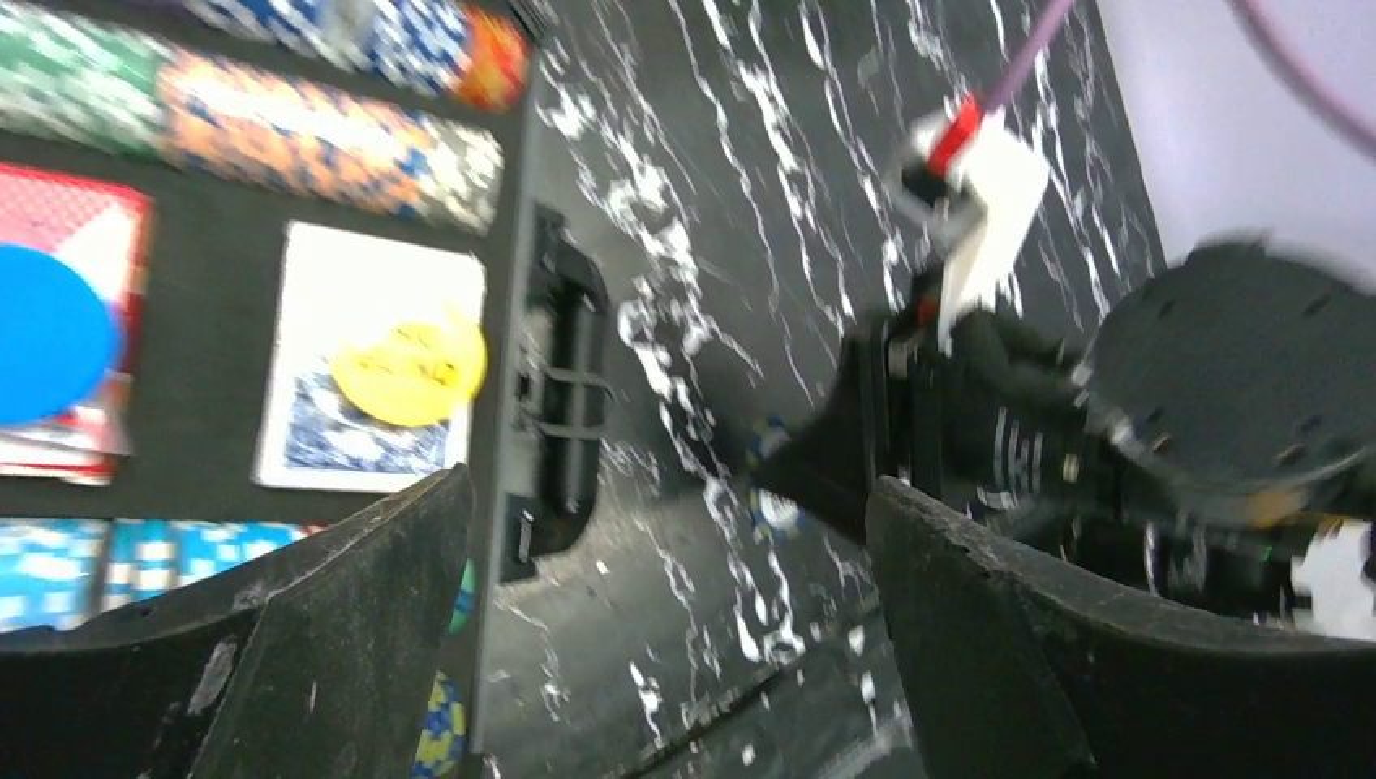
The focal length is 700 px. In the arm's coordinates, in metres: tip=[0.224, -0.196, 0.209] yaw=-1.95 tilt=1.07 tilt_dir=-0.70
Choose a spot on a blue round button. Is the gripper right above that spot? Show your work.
Blue round button: at (59, 331)
Spot straight below the gripper: (456, 473)
Error right in the image ≈ -0.128 m
Error up in the image ≈ 0.040 m
Image right, in the arm's axes = (cos(yaw), sin(yaw)) = (cos(-1.95), sin(-1.95)) = (-0.370, -0.929)
Image up, in the arm's axes = (-sin(yaw), cos(yaw)) = (0.929, -0.370)
Move = error right · image right + error up · image up = -0.128 · (-0.370, -0.929) + 0.040 · (0.929, -0.370) = (0.085, 0.104) m
Goal = tip + move = (0.224, -0.196) + (0.085, 0.104) = (0.309, -0.092) m
Length of the move = √(0.085² + 0.104²) = 0.134 m
Lined up (within 0.02 m)? 0.134 ≥ 0.02, so no
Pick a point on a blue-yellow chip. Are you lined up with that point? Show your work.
Blue-yellow chip: at (771, 523)
Spot straight below the gripper: (456, 473)
Error right in the image ≈ 0.175 m
Error up in the image ≈ -0.027 m
Image right, in the arm's axes = (cos(yaw), sin(yaw)) = (cos(-1.95), sin(-1.95)) = (-0.370, -0.929)
Image up, in the arm's axes = (-sin(yaw), cos(yaw)) = (0.929, -0.370)
Move = error right · image right + error up · image up = 0.175 · (-0.370, -0.929) + (-0.027) · (0.929, -0.370) = (-0.090, -0.153) m
Goal = tip + move = (0.224, -0.196) + (-0.090, -0.153) = (0.134, -0.349) m
Length of the move = √((-0.090)² + (-0.153)²) = 0.178 m
Lined up (within 0.02 m)? 0.178 ≥ 0.02, so no
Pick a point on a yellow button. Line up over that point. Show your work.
Yellow button: at (408, 377)
Spot straight below the gripper: (456, 473)
Error right in the image ≈ -0.034 m
Error up in the image ≈ 0.034 m
Image right, in the arm's axes = (cos(yaw), sin(yaw)) = (cos(-1.95), sin(-1.95)) = (-0.370, -0.929)
Image up, in the arm's axes = (-sin(yaw), cos(yaw)) = (0.929, -0.370)
Move = error right · image right + error up · image up = -0.034 · (-0.370, -0.929) + 0.034 · (0.929, -0.370) = (0.044, 0.019) m
Goal = tip + move = (0.224, -0.196) + (0.044, 0.019) = (0.268, -0.177) m
Length of the move = √(0.044² + 0.019²) = 0.048 m
Lined up already (within 0.02 m)? 0.048 ≥ 0.02, so no
